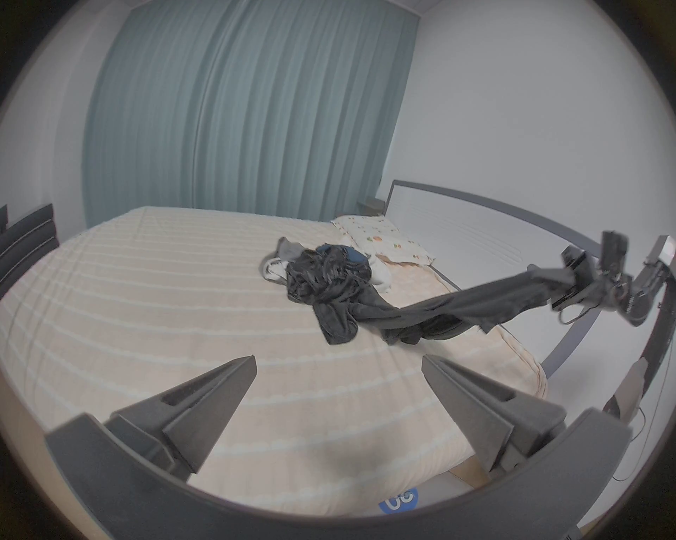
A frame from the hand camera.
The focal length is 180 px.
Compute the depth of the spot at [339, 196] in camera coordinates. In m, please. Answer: 1.70 meters
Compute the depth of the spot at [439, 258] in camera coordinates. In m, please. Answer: 0.90 meters
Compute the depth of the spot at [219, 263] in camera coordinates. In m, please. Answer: 0.57 meters
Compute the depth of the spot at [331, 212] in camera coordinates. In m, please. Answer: 1.75 meters
